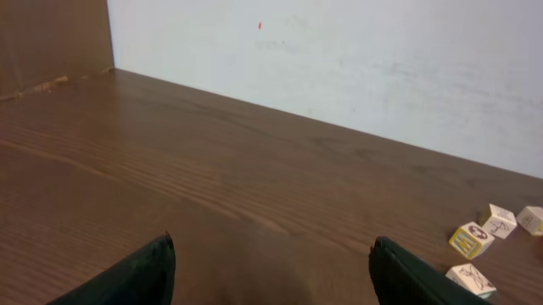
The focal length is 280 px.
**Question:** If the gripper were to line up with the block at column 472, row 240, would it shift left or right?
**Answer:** Right

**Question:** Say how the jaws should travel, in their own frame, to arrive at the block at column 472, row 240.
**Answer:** Right 240 mm / down 167 mm / forward 178 mm

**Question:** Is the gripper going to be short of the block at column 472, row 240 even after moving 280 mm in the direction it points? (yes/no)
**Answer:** No

